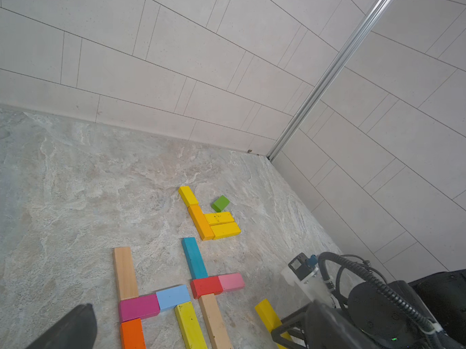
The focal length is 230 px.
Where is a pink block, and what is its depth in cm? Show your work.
Position in the image: (142, 307)
Edges: (119, 312), (158, 304)
Size in the image = sqrt((158 - 119)**2 + (312 - 304)**2) = 40 px
Actual size ~ 5.9 cm
Depth = focal length * actual size / size in the image = 230 * 5.9 / 40 = 33.9 cm
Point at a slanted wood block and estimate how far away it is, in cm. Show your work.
Position in the image: (124, 267)
Edges: (120, 247), (129, 298)
Size in the image = sqrt((129 - 120)**2 + (298 - 247)**2) = 52 px
Actual size ~ 8.1 cm
Depth = focal length * actual size / size in the image = 230 * 8.1 / 52 = 35.8 cm
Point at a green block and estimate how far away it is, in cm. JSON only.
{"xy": [222, 202], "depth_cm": 63.7}
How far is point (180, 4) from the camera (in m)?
0.56
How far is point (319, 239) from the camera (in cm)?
75.3
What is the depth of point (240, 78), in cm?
76.9
